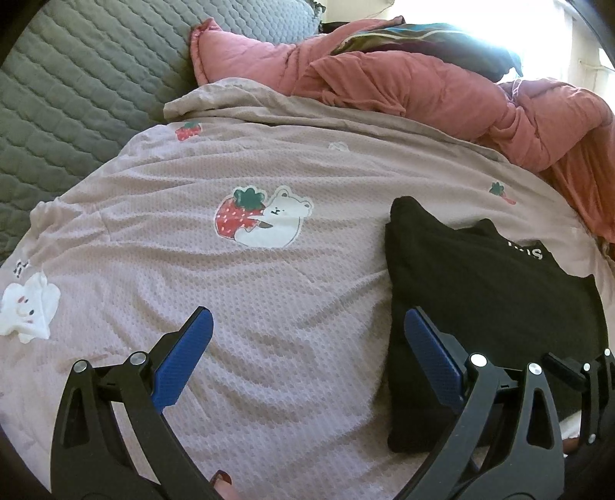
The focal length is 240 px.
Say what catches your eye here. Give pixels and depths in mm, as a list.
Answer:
- pink printed blanket (269, 308): 161 mm

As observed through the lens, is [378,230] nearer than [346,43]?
Yes

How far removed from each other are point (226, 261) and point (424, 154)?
359mm

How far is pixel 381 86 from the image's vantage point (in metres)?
0.356

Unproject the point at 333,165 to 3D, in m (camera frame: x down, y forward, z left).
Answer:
(-0.104, 0.298, -0.034)

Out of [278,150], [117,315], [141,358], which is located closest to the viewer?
[141,358]

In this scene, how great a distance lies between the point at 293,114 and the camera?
40.9 cm

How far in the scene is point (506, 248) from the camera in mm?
219

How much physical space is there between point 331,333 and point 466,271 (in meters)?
0.130

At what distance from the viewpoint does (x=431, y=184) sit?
29.0 centimetres

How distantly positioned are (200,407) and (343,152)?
0.352 metres

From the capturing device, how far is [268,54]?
460mm

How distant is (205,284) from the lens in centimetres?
17.0

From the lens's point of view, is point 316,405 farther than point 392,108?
No

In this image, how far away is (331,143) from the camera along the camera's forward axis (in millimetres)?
354

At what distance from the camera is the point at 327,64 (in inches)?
14.30

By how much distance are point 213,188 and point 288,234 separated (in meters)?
0.105

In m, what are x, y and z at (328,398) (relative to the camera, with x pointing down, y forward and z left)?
(0.091, 0.120, -0.012)
